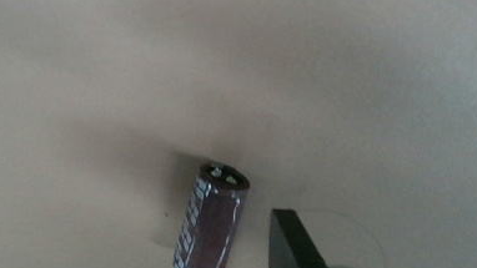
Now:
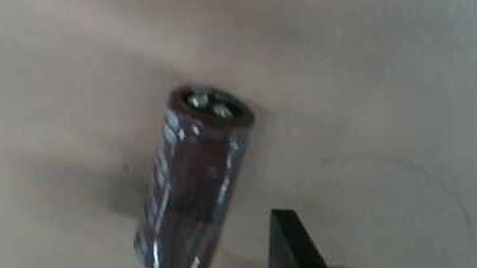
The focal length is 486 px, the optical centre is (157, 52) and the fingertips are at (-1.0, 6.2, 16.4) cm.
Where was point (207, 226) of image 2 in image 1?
[221, 252]
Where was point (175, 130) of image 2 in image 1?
[203, 191]
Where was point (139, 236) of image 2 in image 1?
[176, 258]
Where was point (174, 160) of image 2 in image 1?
[202, 209]
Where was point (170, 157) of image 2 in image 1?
[199, 207]
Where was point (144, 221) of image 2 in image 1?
[180, 248]
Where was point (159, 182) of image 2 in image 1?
[192, 223]
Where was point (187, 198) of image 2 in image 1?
[209, 233]
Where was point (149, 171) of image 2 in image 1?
[183, 216]
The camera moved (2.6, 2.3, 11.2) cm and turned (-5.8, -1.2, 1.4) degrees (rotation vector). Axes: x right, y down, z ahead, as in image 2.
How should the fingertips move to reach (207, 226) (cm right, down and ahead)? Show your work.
Match in image 1: (221, 252)
Lens distortion: small, but the parallax is too slight for a reliable depth
Depth by eye ≈ 16.5 cm
Right of the camera = (x − centre x) × depth ÷ focal length = (207 − 157) × 16.5 ÷ 486 = 1.7 cm
Down from the camera = (y − centre y) × depth ÷ focal length = (226 − 52) × 16.5 ÷ 486 = 5.9 cm
Offset = (right, down, depth) − fingertips = (1.7, 5.9, 16.5) − (-1.0, 6.2, 16.4) = (2.7, -0.3, 0.1) cm
Would the fingertips close on that exact spot? maybe
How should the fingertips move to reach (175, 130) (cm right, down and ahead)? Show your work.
Match in image 1: (203, 191)
Lens distortion: small
With the camera's turn undone = (203, 191) rotated by (5.8, 1.2, -1.4) degrees = (215, 138)
Parallax in x = 215 − 175 = 40 px
Pixels from centre = 215 − 157 = 58 px
Depth = (focal length × move right − pixels from centre × move ahead) ÷ parallax = (486 × 2.6 − 58 × 11.2) ÷ 40 = (1263.6 − 649.6) ÷ 40 = 614 ÷ 40 = 15.3 cm
Right of the camera = (x − centre x) × depth ÷ focal length = (175 − 157) × 15.3 ÷ 486 = 0.6 cm
Down from the camera = (y − centre y) × depth ÷ focal length = (130 − 52) × 15.3 ÷ 486 = 2.5 cm
Offset = (right, down, depth) − fingertips = (0.6, 2.5, 15.3) − (-1.0, 6.2, 16.4) = (1.6, -3.7, -1.1) cm
Would the fingertips close on that exact spot? no
